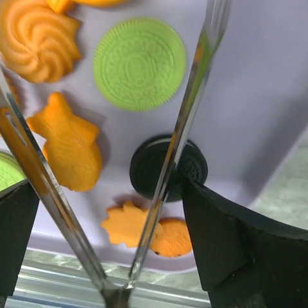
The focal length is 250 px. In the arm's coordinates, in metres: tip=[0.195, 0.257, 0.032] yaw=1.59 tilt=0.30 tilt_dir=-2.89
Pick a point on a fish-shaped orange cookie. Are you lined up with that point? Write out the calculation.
Fish-shaped orange cookie: at (69, 149)
Spot straight below the gripper: (112, 167)
Gap right in the image: about -0.022 m
Gap up in the image: about 0.022 m
Image right, in the arm's axes = (cos(yaw), sin(yaw)) = (cos(1.59), sin(1.59)) = (-0.019, 1.000)
Image up, in the arm's axes = (-sin(yaw), cos(yaw)) = (-1.000, -0.019)
Move = gap right * image right + gap up * image up = -0.022 * (-0.019, 1.000) + 0.022 * (-1.000, -0.019) = (-0.022, -0.022) m
Goal = tip + move = (0.195, 0.257) + (-0.022, -0.022) = (0.173, 0.235) m
Distance to move = sqrt((-0.022)^2 + (-0.022)^2) = 0.031 m
Lined up (within 0.02 m)? 0.031 >= 0.02, so no
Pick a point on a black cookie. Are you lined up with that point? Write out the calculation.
Black cookie: at (155, 168)
Spot straight below the gripper: (112, 167)
Gap right in the image: about 0.027 m
Gap up in the image: about 0.010 m
Image right, in the arm's axes = (cos(yaw), sin(yaw)) = (cos(1.59), sin(1.59)) = (-0.019, 1.000)
Image up, in the arm's axes = (-sin(yaw), cos(yaw)) = (-1.000, -0.019)
Move = gap right * image right + gap up * image up = 0.027 * (-0.019, 1.000) + 0.010 * (-1.000, -0.019) = (-0.011, 0.027) m
Goal = tip + move = (0.195, 0.257) + (-0.011, 0.027) = (0.184, 0.284) m
Distance to move = sqrt((-0.011)^2 + 0.027^2) = 0.029 m
Lined up (within 0.02 m)? 0.029 >= 0.02, so no
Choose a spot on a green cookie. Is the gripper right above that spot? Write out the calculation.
Green cookie: at (139, 63)
Spot straight below the gripper: (112, 167)
Gap right in the image: about 0.015 m
Gap up in the image: about 0.068 m
Image right, in the arm's axes = (cos(yaw), sin(yaw)) = (cos(1.59), sin(1.59)) = (-0.019, 1.000)
Image up, in the arm's axes = (-sin(yaw), cos(yaw)) = (-1.000, -0.019)
Move = gap right * image right + gap up * image up = 0.015 * (-0.019, 1.000) + 0.068 * (-1.000, -0.019) = (-0.068, 0.014) m
Goal = tip + move = (0.195, 0.257) + (-0.068, 0.014) = (0.127, 0.271) m
Distance to move = sqrt((-0.068)^2 + 0.014^2) = 0.069 m
Lined up (within 0.02 m)? 0.069 >= 0.02, so no
